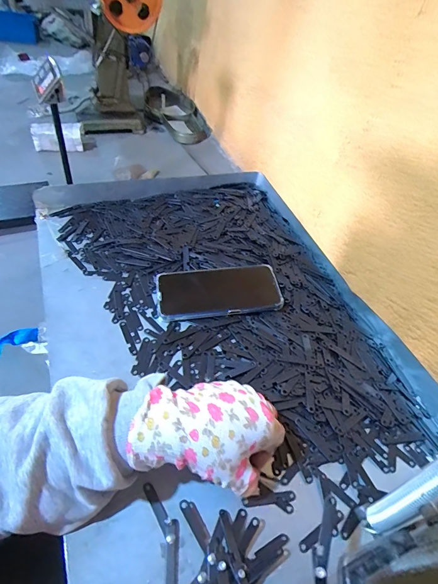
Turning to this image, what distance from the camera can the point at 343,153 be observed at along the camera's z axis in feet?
4.79

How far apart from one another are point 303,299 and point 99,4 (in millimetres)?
1960

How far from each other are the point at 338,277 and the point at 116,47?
86.24 inches

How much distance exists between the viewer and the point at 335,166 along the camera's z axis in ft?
5.02

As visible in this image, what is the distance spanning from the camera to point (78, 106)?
2.42 metres

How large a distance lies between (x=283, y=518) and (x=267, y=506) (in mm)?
17

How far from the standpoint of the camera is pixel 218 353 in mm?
424

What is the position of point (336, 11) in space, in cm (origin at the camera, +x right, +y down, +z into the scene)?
(43.3, -102.8, 129.0)

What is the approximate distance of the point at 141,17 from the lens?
1994 millimetres

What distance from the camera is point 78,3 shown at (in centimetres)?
156.9

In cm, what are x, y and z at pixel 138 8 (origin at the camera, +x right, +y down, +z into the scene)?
(-43.8, -154.8, 192.1)

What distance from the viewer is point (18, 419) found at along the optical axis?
27.9cm

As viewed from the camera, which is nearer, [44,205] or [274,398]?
[274,398]

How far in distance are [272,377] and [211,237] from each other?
0.25 m

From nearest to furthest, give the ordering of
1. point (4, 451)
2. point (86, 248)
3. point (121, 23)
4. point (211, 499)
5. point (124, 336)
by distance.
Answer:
point (4, 451), point (211, 499), point (124, 336), point (86, 248), point (121, 23)

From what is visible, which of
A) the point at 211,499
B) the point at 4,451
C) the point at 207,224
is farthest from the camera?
the point at 207,224

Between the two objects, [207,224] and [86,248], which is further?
[207,224]

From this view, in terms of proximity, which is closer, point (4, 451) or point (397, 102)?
point (4, 451)

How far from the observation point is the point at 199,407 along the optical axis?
284 millimetres

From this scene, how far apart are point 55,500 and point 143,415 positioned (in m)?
0.09

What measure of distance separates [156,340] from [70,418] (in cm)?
15.8

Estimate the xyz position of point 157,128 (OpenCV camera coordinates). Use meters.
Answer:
(-0.433, -1.154, 2.485)

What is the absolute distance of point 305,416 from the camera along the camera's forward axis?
381mm
